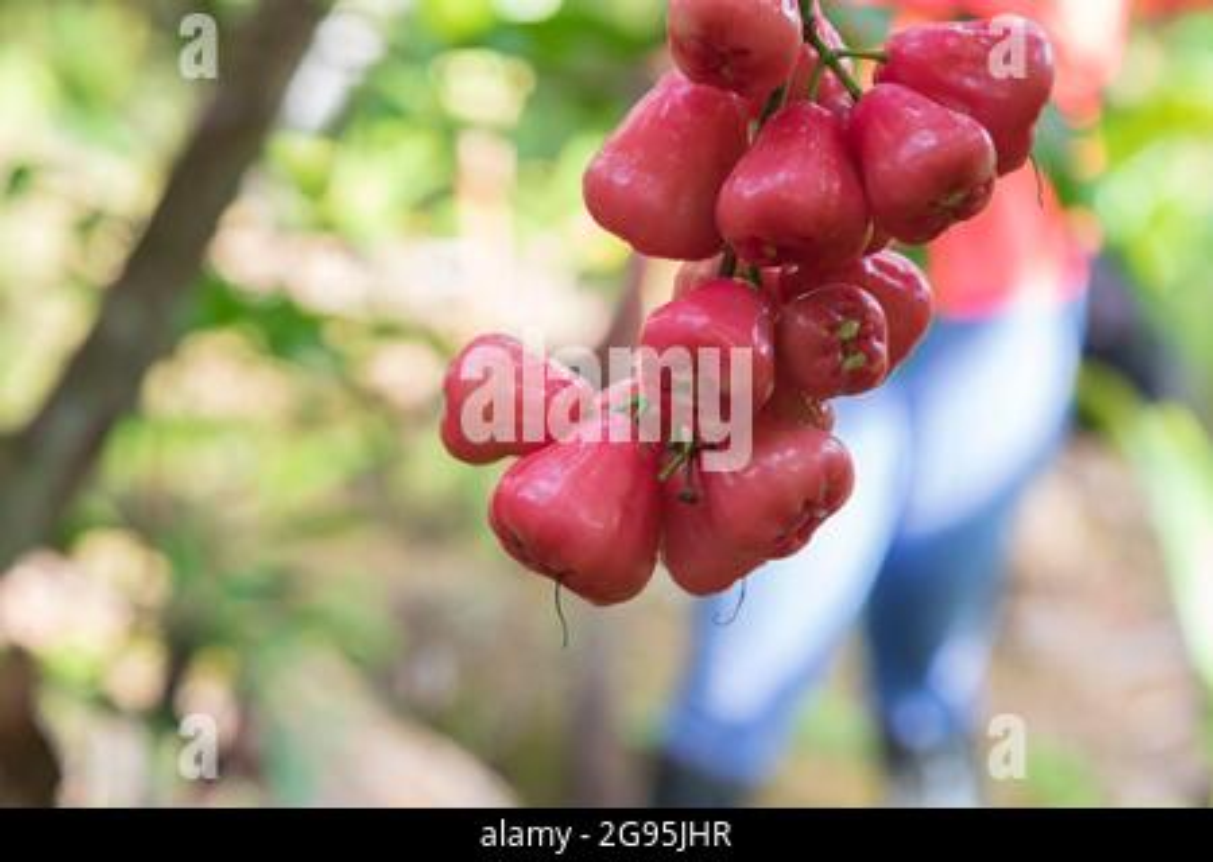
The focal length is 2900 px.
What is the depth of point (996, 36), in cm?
197.7
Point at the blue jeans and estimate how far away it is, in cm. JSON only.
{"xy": [896, 550], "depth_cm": 406.7}
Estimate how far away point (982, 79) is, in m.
1.977
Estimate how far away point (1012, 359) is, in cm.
387.6
